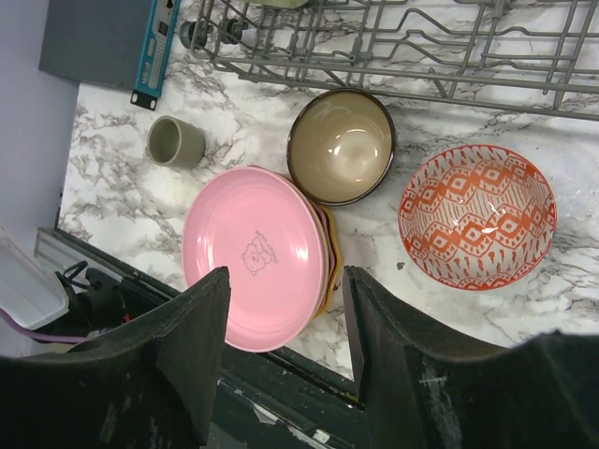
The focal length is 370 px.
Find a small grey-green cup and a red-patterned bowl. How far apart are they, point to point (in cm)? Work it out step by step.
Small grey-green cup: pixel (185, 145), depth ≈ 47.4 cm
Red-patterned bowl: pixel (479, 215), depth ≈ 33.5 cm
Offset in the image plane ≈ 32.8 cm
Depth offset = 47.4 - 33.5 = 13.9 cm
Total distance = sqrt(offset in the image plane^2 + depth offset^2) = sqrt(32.8^2 + 13.9^2) = 35.6 cm
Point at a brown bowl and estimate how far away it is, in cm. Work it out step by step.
Position in the image: (342, 136)
Edge pixels: (341, 89), (341, 204)
Span in pixels = 204 - 89 = 115 px
Real span ≈ 11.1 cm
Distance from the camera = focal length * real span / span in pixels = 370 * 11.1 / 115 = 35.7 cm
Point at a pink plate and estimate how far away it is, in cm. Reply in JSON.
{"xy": [250, 224], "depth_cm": 41.7}
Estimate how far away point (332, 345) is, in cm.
41.7
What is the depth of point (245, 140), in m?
0.479
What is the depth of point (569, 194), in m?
0.308
